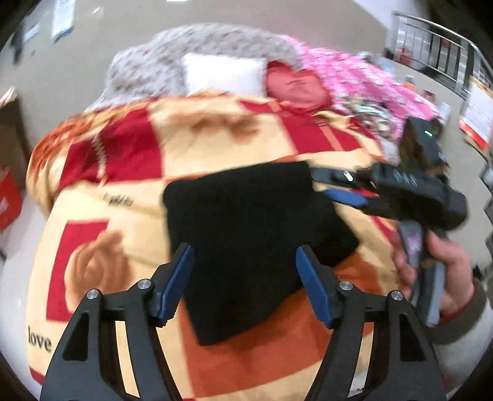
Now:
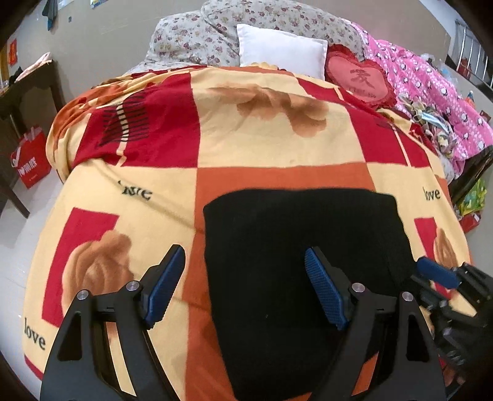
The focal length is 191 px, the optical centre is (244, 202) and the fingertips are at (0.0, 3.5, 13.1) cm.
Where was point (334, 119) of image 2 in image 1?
[266, 127]
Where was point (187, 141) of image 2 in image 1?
[154, 159]
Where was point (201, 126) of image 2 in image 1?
[163, 147]
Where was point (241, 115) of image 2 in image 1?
[193, 135]
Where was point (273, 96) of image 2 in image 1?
[216, 117]
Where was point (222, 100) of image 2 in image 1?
[177, 125]
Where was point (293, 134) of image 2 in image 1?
[234, 144]
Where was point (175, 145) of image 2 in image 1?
[145, 164]
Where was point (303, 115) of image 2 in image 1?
[239, 128]
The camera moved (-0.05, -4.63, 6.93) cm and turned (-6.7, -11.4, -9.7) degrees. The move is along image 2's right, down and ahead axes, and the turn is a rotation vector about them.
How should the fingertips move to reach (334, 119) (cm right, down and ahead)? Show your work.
Same point in image 1: (266, 127)
Lens distortion: too large to triangulate
Depth by eye ≈ 25.9 cm
Right of the camera ≈ 14.3 cm
Down from the camera ≈ -13.1 cm
From the fingertips = (right, down, depth) - fingertips = (14.3, -13.1, 25.9) - (0.0, 3.5, 13.1) = (14.3, -16.6, 12.8) cm
Between the fingers? no
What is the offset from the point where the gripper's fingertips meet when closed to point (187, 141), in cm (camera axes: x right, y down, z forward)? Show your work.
Same point in image 1: (154, 159)
Lens distortion: too large to triangulate
Depth by eye ≈ 25.3 cm
Right of the camera ≈ -8.1 cm
Down from the camera ≈ -8.7 cm
From the fingertips = (right, down, depth) - fingertips = (-8.1, -8.7, 25.3) - (0.0, 3.5, 13.1) = (-8.1, -12.2, 12.2) cm
Between the fingers? no
